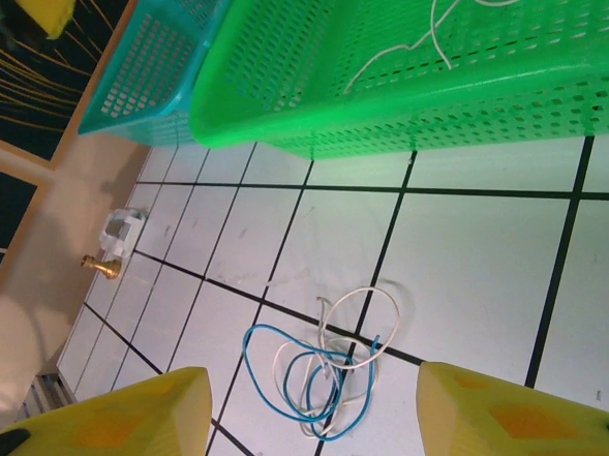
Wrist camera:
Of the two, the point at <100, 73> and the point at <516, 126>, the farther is the point at <100, 73>.
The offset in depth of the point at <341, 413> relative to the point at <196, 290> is -162 millimetres.
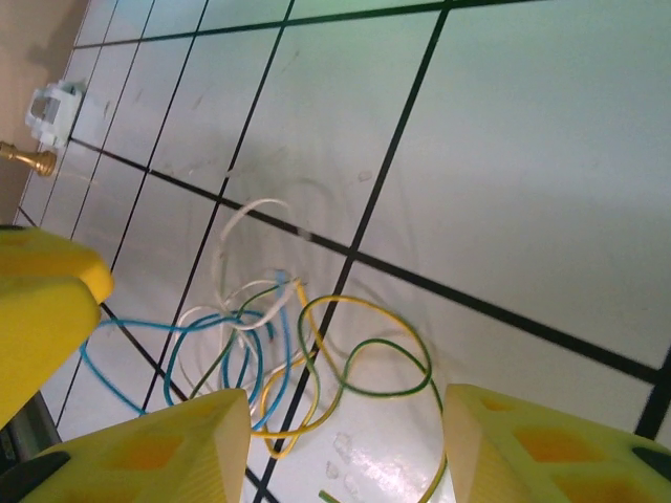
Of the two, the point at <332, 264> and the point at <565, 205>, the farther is the point at <332, 264>.
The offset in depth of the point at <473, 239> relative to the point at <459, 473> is 46 millimetres.
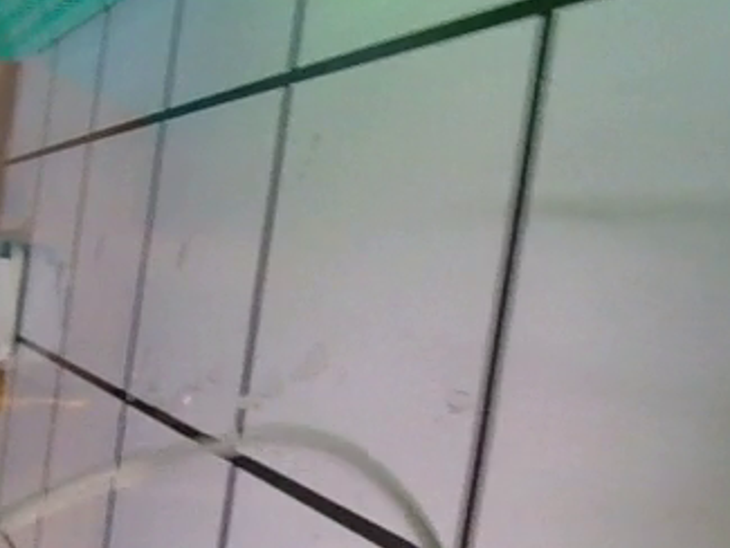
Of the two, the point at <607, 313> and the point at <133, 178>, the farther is the point at <133, 178>.
